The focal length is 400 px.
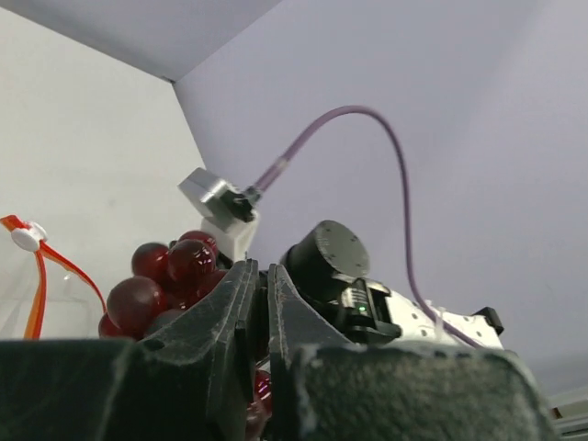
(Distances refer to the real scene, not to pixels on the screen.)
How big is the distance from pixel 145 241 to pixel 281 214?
34.5 cm

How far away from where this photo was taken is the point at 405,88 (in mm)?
842

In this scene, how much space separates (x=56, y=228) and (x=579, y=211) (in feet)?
2.87

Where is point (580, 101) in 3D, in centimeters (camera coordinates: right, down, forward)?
(52.5, -21.9, 75.2)

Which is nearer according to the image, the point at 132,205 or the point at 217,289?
the point at 217,289

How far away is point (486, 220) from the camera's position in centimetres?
79.5

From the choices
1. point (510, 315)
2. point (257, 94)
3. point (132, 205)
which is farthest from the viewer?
point (257, 94)

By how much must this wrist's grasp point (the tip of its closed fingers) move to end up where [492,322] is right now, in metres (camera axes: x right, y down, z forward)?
(0.262, 0.110, 0.361)

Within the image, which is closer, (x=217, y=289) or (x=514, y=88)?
(x=217, y=289)

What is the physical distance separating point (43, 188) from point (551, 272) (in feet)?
2.85

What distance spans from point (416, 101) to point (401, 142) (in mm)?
89

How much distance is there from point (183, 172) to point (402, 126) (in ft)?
1.56

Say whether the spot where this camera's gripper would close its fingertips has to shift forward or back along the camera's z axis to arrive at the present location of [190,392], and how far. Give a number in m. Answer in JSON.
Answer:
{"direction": "back", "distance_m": 0.101}

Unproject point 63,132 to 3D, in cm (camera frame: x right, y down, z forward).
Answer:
(-36.3, -13.8, 60.9)

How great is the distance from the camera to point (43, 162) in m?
0.55

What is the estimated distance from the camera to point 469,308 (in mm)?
812

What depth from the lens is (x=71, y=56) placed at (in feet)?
2.31

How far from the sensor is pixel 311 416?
30 mm

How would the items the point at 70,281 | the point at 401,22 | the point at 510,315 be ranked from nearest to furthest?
the point at 70,281 → the point at 510,315 → the point at 401,22

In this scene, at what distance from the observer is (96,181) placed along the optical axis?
622mm

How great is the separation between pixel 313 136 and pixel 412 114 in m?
0.21

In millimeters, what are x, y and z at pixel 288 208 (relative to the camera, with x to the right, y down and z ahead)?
(-13, -28, 914)

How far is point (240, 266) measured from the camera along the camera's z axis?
0.13 metres

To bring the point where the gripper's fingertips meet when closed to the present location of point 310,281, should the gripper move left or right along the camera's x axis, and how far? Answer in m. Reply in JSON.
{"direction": "right", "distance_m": 0.024}

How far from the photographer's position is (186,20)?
868mm

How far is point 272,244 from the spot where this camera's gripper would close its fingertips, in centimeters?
77.9

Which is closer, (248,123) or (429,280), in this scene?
(429,280)
